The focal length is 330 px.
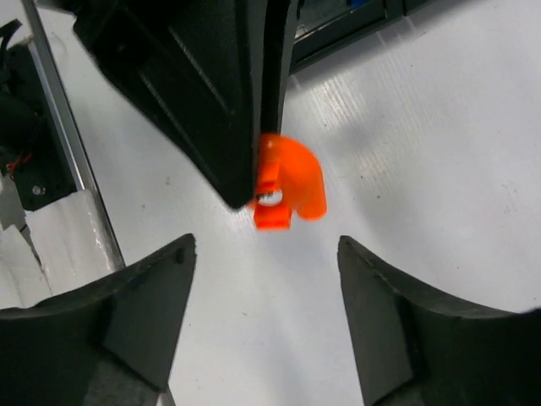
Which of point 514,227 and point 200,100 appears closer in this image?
point 200,100

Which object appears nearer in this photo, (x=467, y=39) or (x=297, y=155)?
(x=297, y=155)

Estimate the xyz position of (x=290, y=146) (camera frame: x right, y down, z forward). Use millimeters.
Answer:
(5, -22, 136)

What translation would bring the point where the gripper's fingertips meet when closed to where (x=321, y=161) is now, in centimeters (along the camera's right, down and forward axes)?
(5.0, -5.8, 18.3)

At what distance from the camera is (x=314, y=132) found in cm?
33.5

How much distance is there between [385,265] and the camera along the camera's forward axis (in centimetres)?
10.5

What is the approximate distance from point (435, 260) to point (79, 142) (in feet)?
1.347

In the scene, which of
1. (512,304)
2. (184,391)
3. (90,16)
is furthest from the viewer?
(184,391)

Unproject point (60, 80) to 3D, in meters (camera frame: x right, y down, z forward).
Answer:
(-0.265, -0.147, 0.402)

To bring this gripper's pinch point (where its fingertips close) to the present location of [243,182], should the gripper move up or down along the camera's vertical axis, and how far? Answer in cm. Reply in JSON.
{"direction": "up", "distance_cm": 2.5}

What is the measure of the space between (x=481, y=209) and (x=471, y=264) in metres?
0.051

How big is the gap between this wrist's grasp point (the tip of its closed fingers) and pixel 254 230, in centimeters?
19.4

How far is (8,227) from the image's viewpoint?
0.400 m

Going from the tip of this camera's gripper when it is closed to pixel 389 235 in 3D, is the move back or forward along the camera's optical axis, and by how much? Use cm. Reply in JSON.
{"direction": "forward", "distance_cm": 16.6}

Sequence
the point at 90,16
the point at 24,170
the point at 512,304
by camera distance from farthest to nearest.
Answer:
the point at 24,170
the point at 512,304
the point at 90,16

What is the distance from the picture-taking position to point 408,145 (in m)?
0.316

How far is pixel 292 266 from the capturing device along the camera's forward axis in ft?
1.093

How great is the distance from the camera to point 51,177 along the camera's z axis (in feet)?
1.260

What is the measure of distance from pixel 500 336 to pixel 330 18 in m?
0.353

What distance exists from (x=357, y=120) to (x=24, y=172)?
0.389m

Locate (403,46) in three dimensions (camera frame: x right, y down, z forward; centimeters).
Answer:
(12.4, -15.1, 32.2)

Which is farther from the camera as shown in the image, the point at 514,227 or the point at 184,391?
the point at 184,391

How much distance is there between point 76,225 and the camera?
37.9cm

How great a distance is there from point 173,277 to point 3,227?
16.74 inches

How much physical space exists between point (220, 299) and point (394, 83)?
0.916 feet

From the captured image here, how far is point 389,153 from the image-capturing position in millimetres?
319

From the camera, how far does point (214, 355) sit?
1.131ft
